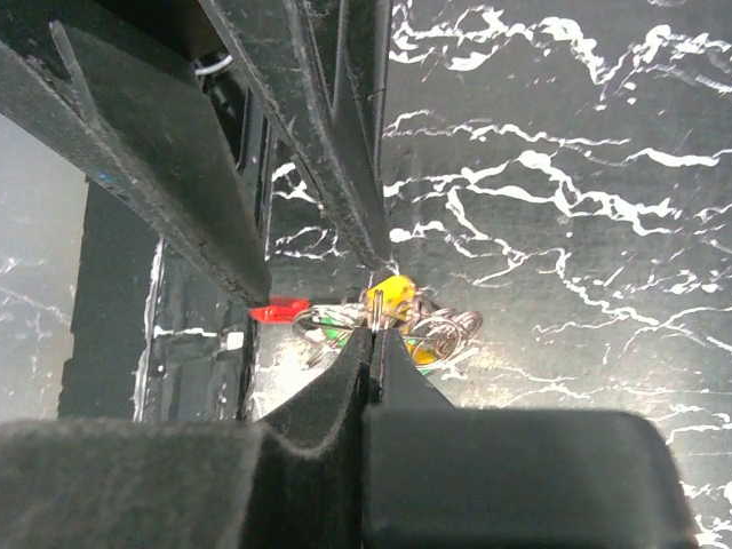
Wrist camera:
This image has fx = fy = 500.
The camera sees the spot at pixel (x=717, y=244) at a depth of 32.2 cm.
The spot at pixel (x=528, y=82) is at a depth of 35.2 cm.
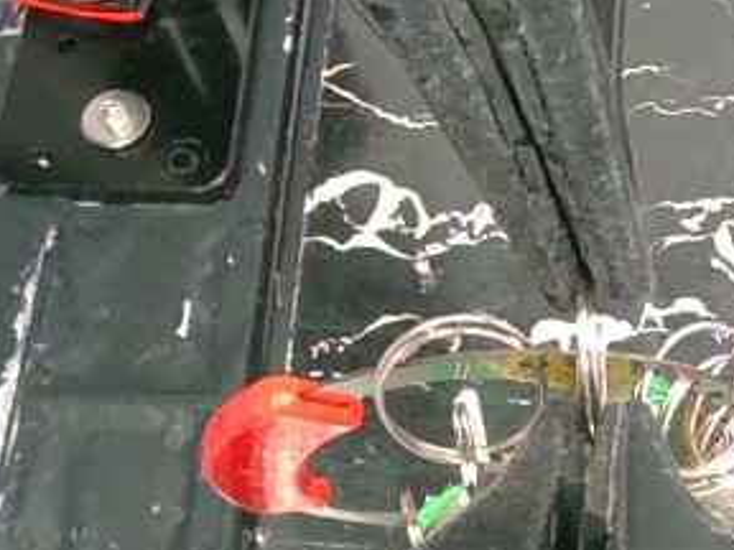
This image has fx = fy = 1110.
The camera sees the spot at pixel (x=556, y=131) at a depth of 11.4 cm.
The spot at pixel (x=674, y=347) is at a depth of 31.2 cm.
